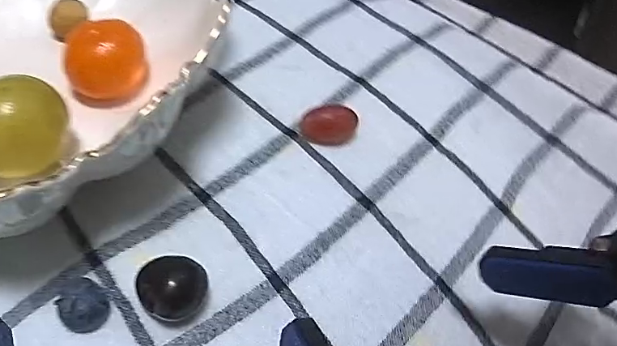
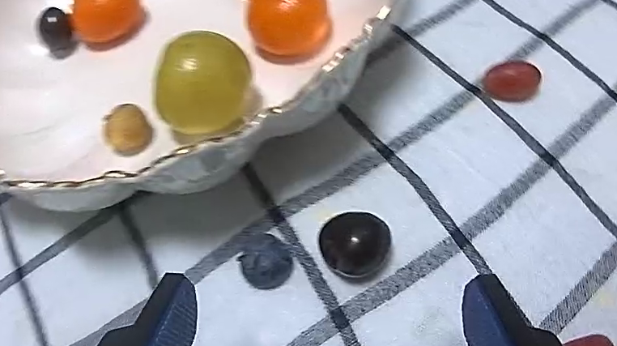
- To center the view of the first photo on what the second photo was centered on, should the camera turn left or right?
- left
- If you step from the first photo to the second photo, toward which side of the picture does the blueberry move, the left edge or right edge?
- right edge
